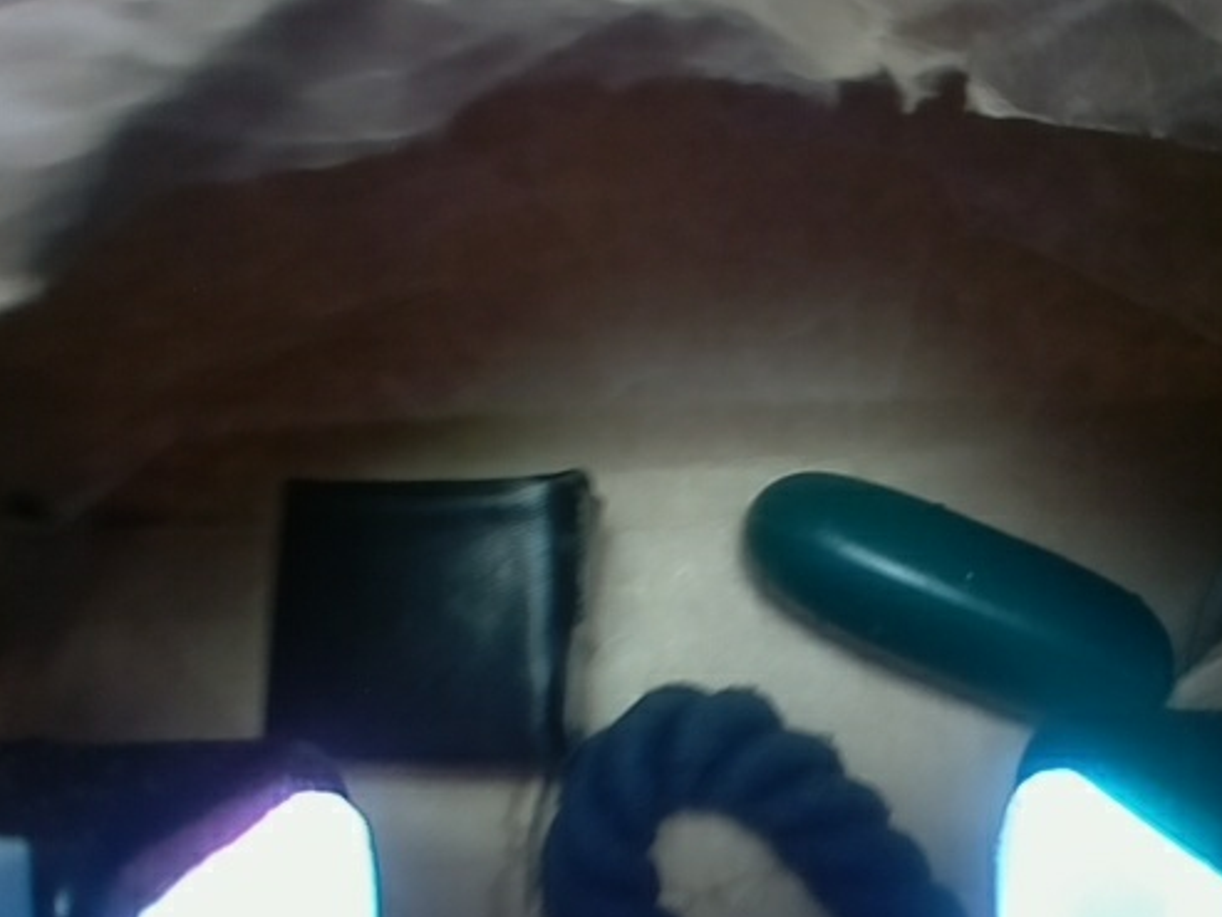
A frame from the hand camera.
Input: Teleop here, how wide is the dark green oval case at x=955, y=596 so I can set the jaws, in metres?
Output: 0.027 metres
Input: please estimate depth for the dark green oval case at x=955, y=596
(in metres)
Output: 0.127 metres
